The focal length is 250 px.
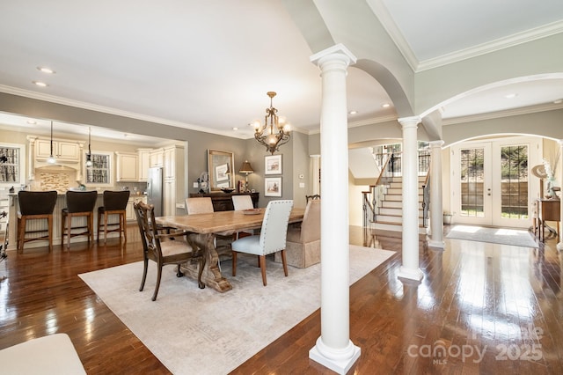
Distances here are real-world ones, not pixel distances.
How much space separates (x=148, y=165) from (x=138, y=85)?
199 inches

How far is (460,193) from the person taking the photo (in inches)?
286

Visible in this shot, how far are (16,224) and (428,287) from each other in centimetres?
654

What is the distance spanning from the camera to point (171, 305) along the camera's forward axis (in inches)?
93.7

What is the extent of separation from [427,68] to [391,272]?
257 centimetres

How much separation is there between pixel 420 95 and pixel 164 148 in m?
6.62

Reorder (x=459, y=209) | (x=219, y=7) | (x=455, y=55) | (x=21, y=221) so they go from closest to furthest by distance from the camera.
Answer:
(x=219, y=7)
(x=455, y=55)
(x=21, y=221)
(x=459, y=209)

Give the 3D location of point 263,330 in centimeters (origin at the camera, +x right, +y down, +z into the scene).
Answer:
(-14, 114, 198)

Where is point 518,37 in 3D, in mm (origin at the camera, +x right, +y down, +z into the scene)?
(2230, -1411, 2340)

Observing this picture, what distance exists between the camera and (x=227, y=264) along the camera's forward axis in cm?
369

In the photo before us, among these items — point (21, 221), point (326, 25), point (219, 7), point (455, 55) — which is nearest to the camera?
point (326, 25)

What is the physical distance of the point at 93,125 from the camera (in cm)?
441

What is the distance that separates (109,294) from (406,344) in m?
2.85

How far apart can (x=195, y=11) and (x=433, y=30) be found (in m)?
2.13

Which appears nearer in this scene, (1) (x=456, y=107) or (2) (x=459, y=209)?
(1) (x=456, y=107)

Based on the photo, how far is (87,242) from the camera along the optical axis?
496 centimetres

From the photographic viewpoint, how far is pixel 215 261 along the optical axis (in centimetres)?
280

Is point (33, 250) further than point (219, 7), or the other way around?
point (33, 250)

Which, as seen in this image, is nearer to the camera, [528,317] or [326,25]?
[326,25]

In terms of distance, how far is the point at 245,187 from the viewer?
6867 millimetres

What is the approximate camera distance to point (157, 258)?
2559mm

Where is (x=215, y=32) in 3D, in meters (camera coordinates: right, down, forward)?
(-0.61, -1.46, 2.33)

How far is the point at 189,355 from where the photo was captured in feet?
5.54
